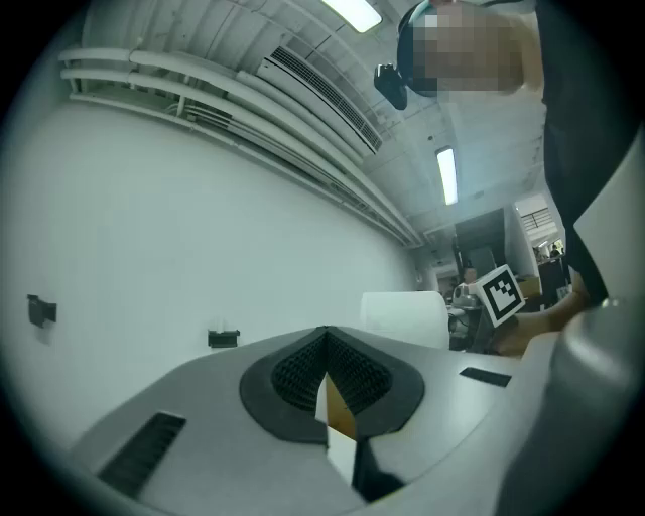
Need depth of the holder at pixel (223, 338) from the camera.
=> 0.74m
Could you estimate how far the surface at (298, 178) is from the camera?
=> 1.49m
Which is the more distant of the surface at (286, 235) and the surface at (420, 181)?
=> The surface at (420, 181)
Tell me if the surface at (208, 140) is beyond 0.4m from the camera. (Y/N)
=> Y
